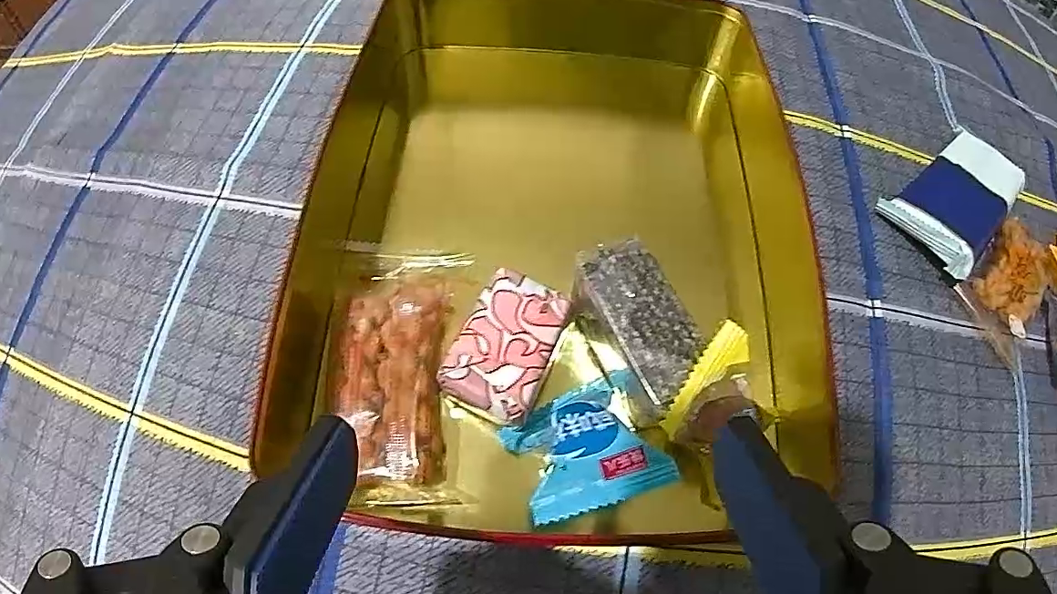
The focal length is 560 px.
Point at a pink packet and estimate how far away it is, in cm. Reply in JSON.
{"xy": [494, 369], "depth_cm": 17.9}
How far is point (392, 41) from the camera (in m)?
0.247
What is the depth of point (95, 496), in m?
0.168
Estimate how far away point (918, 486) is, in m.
0.184
